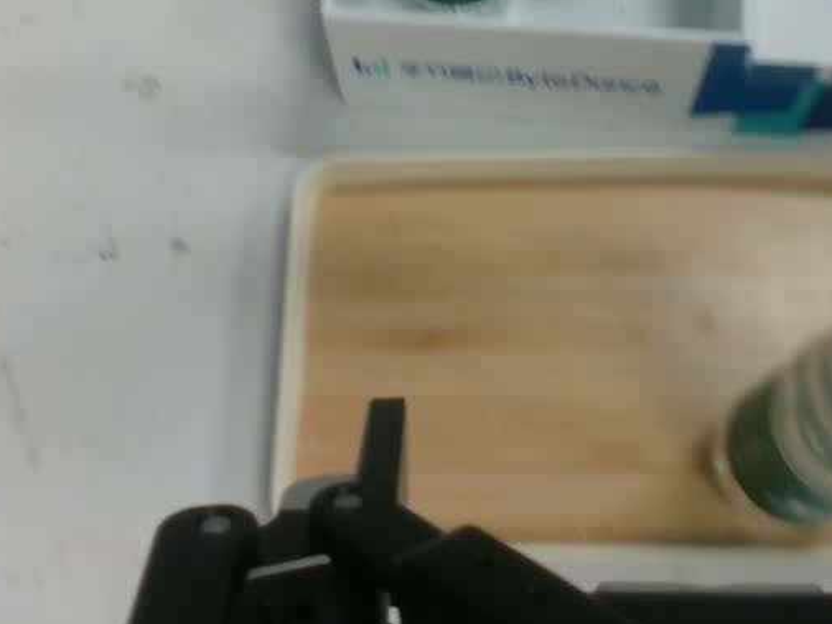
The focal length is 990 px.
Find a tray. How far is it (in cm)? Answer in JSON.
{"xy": [554, 333], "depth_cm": 48.3}
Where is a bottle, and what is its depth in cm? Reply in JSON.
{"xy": [826, 423], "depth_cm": 35.1}
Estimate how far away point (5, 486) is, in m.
0.468
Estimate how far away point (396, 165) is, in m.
0.514
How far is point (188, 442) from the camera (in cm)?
47.2
